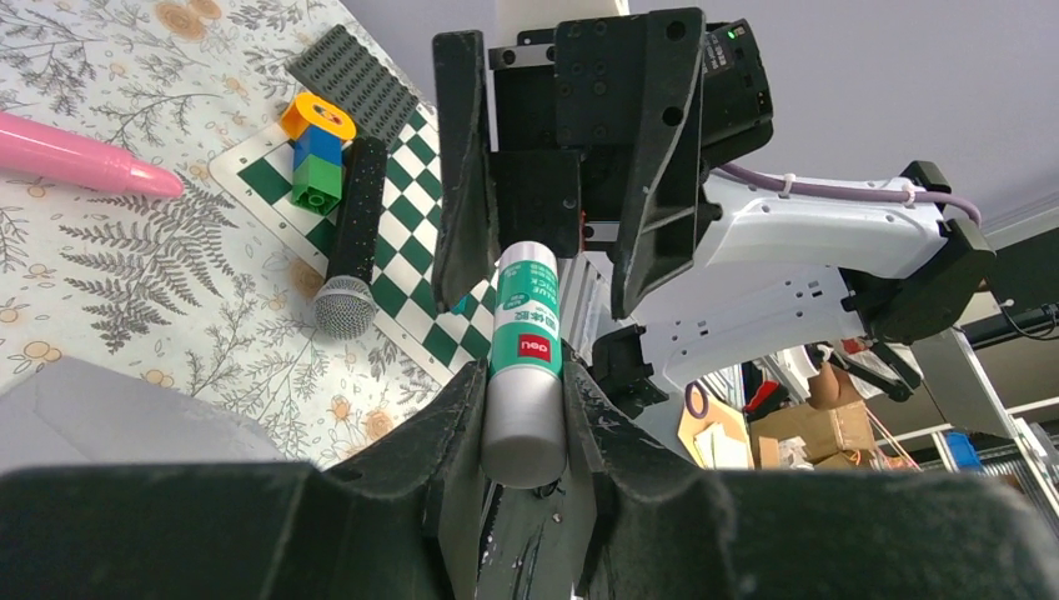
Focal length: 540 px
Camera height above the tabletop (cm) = 38.9
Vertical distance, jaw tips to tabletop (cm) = 29.8
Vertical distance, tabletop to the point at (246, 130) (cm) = 0.0
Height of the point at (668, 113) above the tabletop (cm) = 34.5
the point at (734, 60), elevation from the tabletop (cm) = 36.6
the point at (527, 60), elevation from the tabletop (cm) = 30.2
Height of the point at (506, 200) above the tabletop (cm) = 26.3
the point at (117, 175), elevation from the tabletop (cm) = 2.5
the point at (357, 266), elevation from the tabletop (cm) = 3.6
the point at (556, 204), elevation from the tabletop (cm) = 28.1
